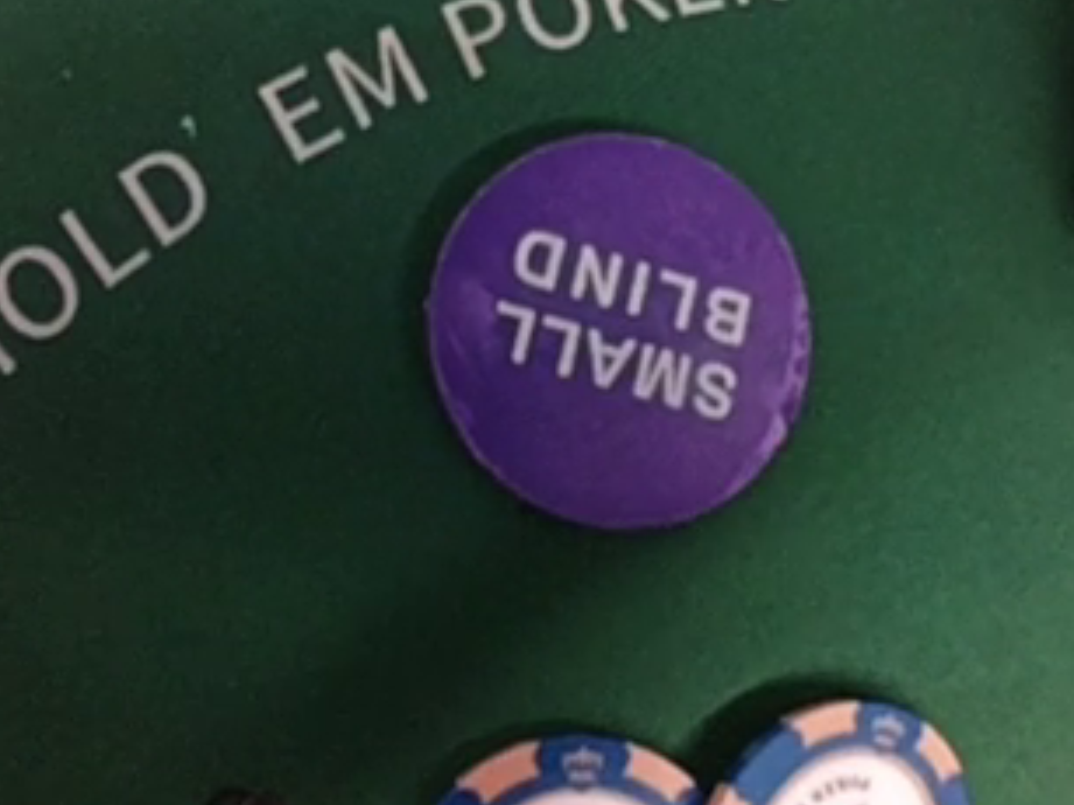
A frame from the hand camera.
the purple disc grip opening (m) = 0.046
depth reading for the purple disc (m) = 0.138
